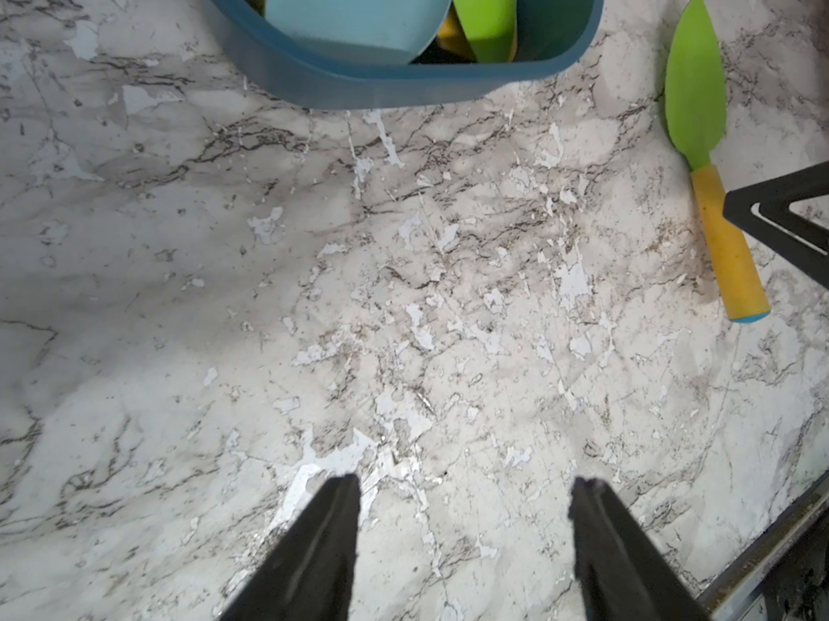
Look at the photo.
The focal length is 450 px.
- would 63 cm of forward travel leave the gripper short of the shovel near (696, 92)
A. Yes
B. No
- B
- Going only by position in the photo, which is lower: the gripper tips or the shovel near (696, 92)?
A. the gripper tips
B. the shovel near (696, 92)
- A
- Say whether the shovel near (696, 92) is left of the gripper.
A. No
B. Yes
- A
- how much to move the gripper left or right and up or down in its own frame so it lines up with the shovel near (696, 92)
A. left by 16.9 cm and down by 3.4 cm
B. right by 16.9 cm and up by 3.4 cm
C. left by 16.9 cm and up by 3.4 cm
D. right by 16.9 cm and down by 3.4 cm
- B
